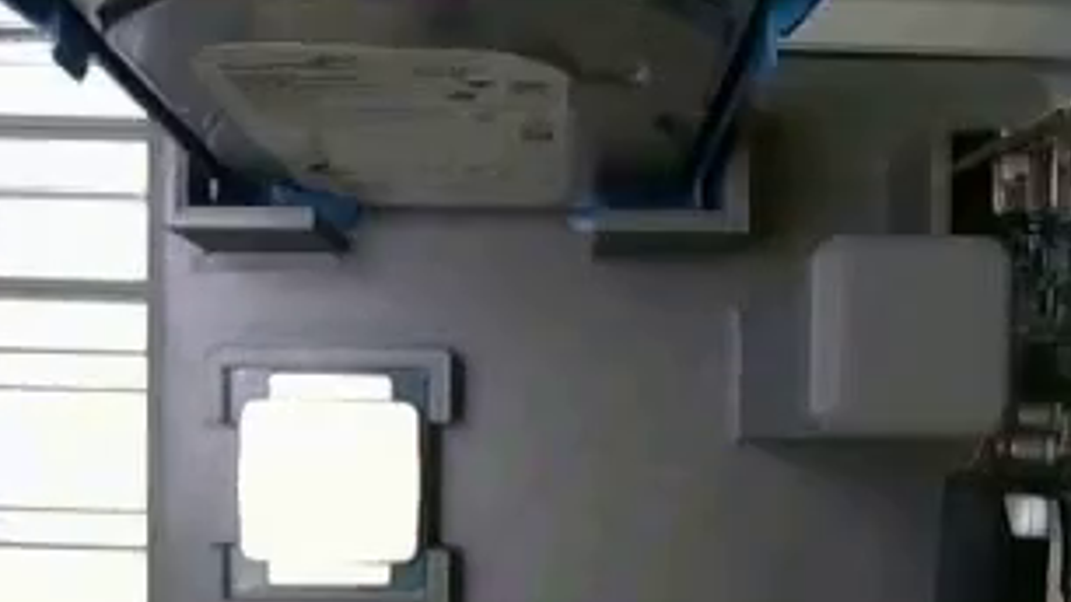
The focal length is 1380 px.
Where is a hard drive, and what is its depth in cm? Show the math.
Position in the image: (379, 22)
Opposite edges: (26, 15), (778, 35)
Apparent size = √((778 − 26)² + (35 − 15)²) = 752 px
Actual size ≈ 11.2 cm
Distance = focal length × actual size / apparent size = 1380 × 11.2 / 752 = 20.6 cm
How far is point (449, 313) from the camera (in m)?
0.333
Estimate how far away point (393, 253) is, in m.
0.333
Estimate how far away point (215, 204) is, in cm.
30.8
